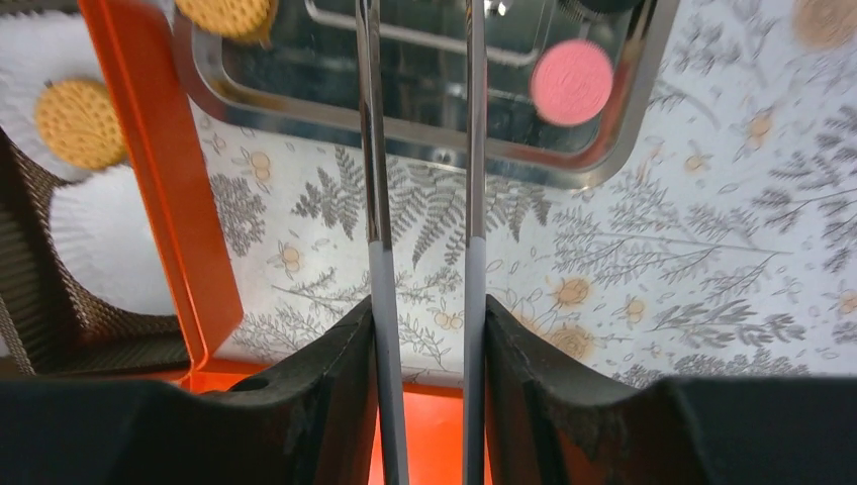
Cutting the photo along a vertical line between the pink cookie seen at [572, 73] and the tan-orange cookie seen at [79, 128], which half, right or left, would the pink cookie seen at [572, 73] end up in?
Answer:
right
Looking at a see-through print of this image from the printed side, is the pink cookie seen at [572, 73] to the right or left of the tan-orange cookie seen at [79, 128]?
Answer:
right
